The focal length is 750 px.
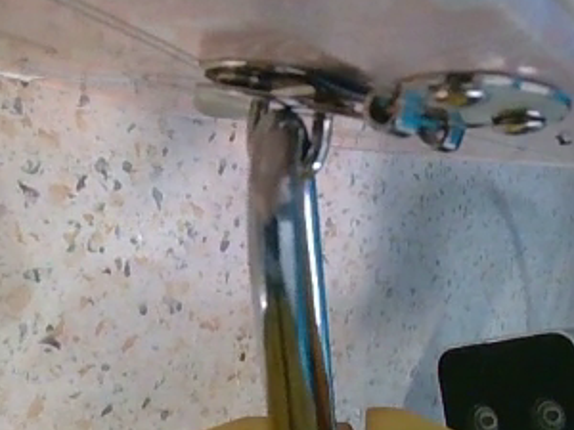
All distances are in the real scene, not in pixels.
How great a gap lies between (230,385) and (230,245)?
0.031m

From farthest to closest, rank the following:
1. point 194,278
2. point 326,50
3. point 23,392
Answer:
point 194,278 > point 23,392 > point 326,50

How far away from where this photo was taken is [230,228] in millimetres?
161

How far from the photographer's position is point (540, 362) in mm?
191

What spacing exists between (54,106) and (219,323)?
62mm

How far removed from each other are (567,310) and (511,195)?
0.483 feet

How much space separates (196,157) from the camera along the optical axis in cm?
14.9

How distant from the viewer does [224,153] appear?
0.513 feet

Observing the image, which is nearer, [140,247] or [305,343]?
[305,343]

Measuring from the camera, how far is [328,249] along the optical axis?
196 mm

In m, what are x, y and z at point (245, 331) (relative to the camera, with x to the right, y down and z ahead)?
(-0.009, 0.026, 0.170)

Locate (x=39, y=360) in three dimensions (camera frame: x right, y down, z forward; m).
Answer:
(-0.040, 0.023, 0.123)

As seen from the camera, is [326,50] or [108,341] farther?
[108,341]

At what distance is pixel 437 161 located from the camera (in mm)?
251

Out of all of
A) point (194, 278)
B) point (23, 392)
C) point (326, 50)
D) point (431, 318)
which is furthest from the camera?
point (431, 318)

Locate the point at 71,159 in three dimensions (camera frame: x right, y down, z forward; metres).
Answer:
(-0.035, -0.009, 0.124)

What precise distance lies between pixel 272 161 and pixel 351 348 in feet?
0.487

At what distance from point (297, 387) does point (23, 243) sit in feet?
0.203

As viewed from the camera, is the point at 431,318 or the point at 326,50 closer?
the point at 326,50

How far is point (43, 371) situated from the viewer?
0.407ft

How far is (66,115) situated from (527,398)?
0.448ft

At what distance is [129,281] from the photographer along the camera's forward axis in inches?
5.42

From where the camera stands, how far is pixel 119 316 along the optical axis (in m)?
0.137
